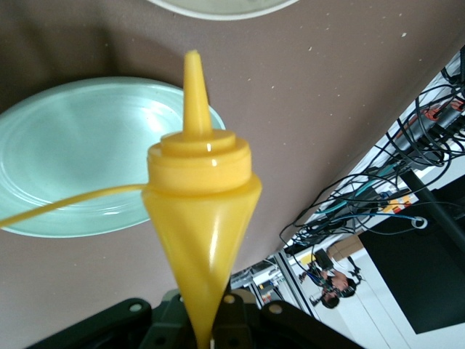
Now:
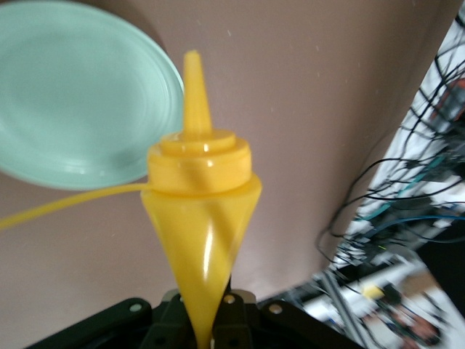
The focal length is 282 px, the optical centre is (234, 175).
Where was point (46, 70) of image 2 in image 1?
[79, 132]
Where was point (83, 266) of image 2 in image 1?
[64, 287]
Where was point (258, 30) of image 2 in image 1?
[297, 83]
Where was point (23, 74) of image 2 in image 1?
[51, 138]
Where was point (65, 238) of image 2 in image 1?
[51, 269]
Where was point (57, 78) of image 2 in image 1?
[88, 138]
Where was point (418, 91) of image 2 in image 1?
[396, 121]
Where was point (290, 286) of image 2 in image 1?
[249, 266]
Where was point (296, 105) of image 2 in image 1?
[305, 138]
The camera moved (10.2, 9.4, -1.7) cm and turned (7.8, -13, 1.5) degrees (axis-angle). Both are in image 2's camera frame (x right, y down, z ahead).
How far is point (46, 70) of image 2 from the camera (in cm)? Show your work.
Match in image 1: (79, 132)
Lens distortion: small
Corrected for the turn = (79, 132) rotated by (-7.8, 13, -1.5) degrees = (155, 176)
Parallax in x = 155 - 46 = 109 px
Pixels from centre = 155 - 234 = -79 px
Depth = (focal length · move right - pixels from centre · move ahead) / parallax = (282 · 10.2 - (-79) · (-1.7)) / 109 = (2876.4 - 134.3) / 109 = 2742.1 / 109 = 25.2 cm
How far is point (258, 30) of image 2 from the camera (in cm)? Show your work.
Match in image 1: (297, 83)
Lens distortion: small
Corrected for the turn = (297, 83) rotated by (-7.8, 13, -1.5) degrees = (363, 116)
Parallax in x = 363 - 258 = 105 px
Pixels from centre = 363 - 234 = 129 px
Depth = (focal length · move right - pixels from centre · move ahead) / parallax = (282 · 10.2 - 129 · (-1.7)) / 105 = (2876.4 - (-219.3)) / 105 = 3095.7 / 105 = 29.5 cm
